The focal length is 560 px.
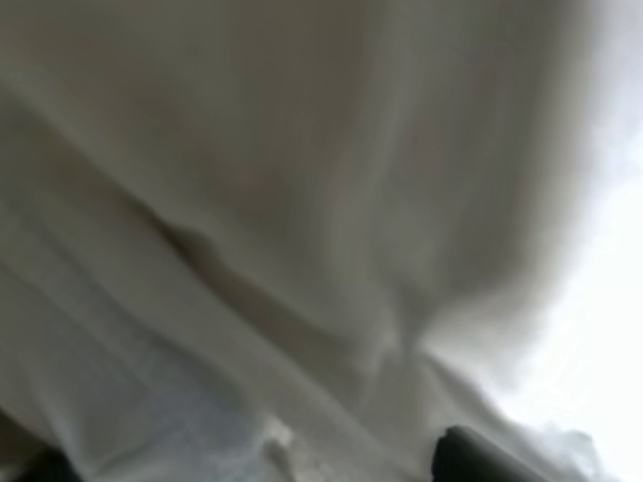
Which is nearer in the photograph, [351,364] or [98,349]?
[98,349]

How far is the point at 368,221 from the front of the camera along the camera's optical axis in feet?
0.321

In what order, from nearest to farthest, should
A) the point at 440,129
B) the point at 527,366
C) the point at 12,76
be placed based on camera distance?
the point at 12,76, the point at 440,129, the point at 527,366

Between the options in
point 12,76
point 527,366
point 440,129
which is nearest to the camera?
point 12,76

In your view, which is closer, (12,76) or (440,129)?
(12,76)

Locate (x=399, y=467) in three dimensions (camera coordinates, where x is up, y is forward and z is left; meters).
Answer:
(-0.050, 0.122, -0.017)

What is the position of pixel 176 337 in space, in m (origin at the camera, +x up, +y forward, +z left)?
(-0.016, 0.091, 0.024)

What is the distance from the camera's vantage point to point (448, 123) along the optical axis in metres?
0.099

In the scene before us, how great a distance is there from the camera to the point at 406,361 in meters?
0.113

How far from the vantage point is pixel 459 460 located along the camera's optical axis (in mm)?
80

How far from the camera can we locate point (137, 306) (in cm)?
8.7

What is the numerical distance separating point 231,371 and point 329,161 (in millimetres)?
40

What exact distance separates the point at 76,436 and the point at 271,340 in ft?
0.120

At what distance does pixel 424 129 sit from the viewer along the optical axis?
0.097m

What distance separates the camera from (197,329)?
92 millimetres

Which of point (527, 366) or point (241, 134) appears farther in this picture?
point (527, 366)

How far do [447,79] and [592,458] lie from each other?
10.9cm

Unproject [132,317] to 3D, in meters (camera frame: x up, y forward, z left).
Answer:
(-0.012, 0.087, 0.031)

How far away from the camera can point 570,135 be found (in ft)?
0.347

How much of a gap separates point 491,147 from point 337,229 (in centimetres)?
3.2

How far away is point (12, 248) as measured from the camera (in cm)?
7.7

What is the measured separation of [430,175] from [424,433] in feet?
0.189

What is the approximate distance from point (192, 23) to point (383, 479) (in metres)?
0.098
